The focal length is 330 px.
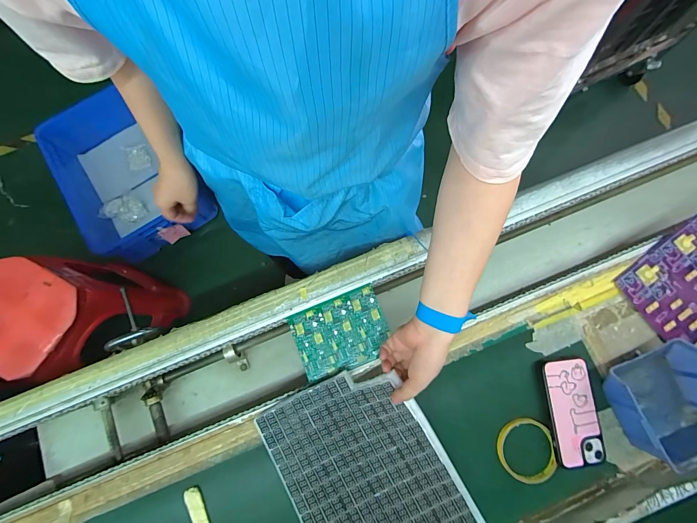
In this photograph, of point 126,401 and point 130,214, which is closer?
point 126,401

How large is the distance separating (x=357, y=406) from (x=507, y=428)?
22.9 centimetres

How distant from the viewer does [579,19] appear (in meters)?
0.174

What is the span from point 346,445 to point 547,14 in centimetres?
49.4

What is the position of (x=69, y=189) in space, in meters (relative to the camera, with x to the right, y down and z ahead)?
(-0.995, -0.256, 1.162)

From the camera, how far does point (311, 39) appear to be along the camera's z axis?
0.229 meters

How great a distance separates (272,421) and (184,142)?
1.382ft

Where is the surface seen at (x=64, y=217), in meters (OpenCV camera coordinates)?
(-1.176, -0.182, 1.352)

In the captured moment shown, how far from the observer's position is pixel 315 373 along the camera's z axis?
1.684 ft

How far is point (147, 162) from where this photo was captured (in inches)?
52.89

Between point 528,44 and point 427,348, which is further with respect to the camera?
point 427,348

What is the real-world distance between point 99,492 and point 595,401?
2.437ft

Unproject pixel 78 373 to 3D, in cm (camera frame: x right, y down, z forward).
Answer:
(-42.5, 17.6, 51.4)

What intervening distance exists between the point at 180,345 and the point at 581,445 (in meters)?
0.616

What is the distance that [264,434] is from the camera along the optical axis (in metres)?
0.472

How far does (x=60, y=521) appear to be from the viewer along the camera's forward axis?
1.544 ft

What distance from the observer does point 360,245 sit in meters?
0.702

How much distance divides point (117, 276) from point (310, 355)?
92.2 centimetres

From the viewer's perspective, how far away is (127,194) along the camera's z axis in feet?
4.225

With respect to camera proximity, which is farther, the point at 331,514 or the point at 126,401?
the point at 126,401

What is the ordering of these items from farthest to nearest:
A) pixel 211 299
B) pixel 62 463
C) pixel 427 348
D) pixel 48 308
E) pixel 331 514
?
pixel 211 299 → pixel 48 308 → pixel 62 463 → pixel 331 514 → pixel 427 348

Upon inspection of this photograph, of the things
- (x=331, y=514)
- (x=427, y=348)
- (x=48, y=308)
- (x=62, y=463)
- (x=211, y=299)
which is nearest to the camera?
(x=427, y=348)

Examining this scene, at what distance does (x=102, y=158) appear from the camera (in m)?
1.304
